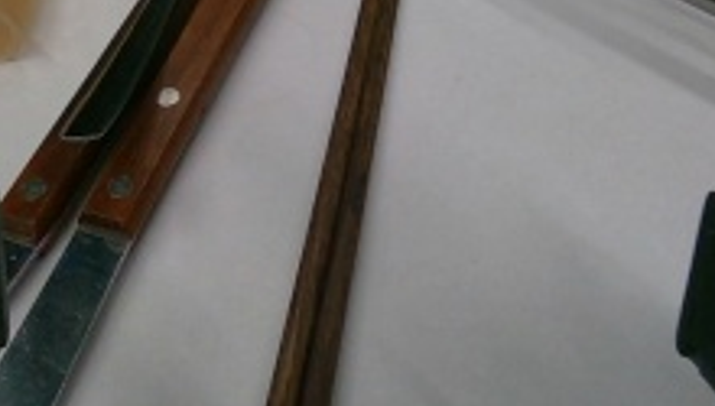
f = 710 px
> Estimate the true distance between the brown chopsticks located at (329,206) and point (599,66). Report lengths in cm. Roughly is fine. Write numbers in words.
Eight centimetres
> Guess how far the brown chopsticks located at (329,206) is from the lens. Report lengths in cm. Roughly is fine. Write numbers in words.
Sixteen centimetres
> please estimate depth for point (164,248)
Report lengths in cm. Roughly is fine. Write numbers in words.
Fifteen centimetres
> Report the depth value at point (27,60). Report lengths in cm. Roughly is fine. Write numbers in words.
Eighteen centimetres
> i need the depth for point (40,69)
Report lengths in cm. Roughly is fine. Write numbers in words.
Eighteen centimetres
> how much deeper in the frame is point (599,66) than point (95,89)
Report lengths in cm. Roughly is fine. Write numbers in words.
Four centimetres
